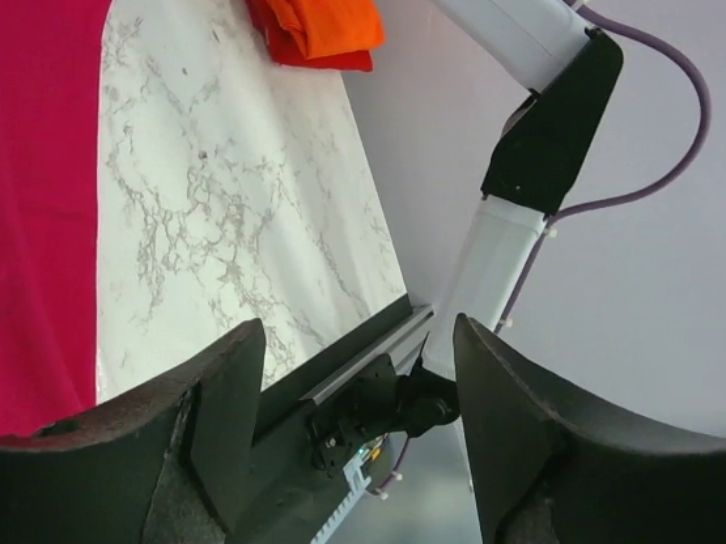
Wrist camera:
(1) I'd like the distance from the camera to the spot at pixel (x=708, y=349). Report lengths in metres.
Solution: 0.71 meters
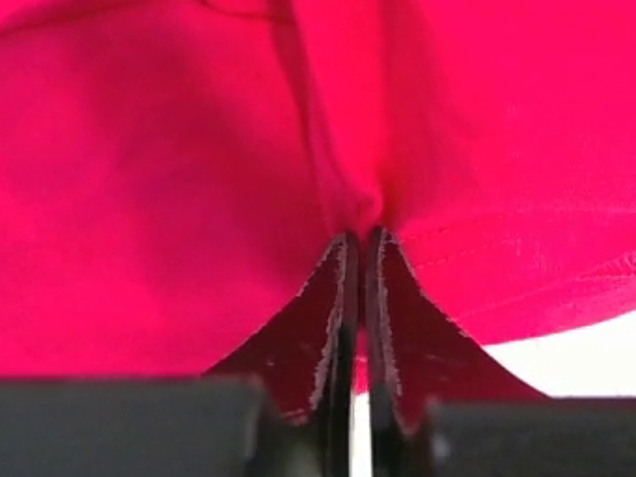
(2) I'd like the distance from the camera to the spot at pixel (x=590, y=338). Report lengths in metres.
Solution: 0.18 meters
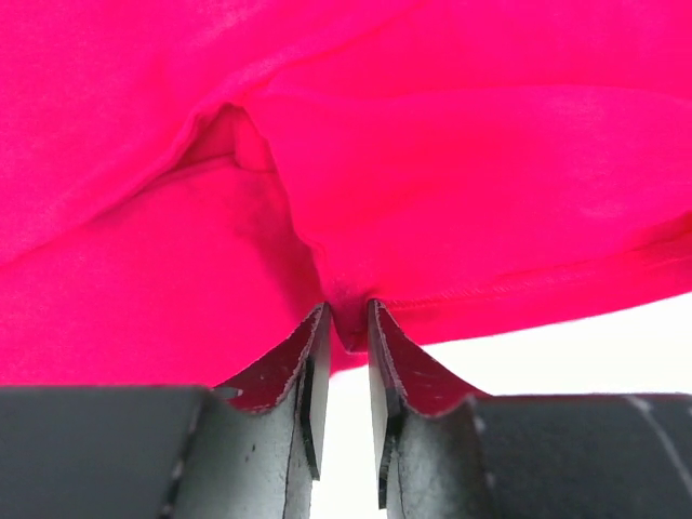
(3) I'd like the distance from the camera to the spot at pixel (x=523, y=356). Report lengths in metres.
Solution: 0.18 meters
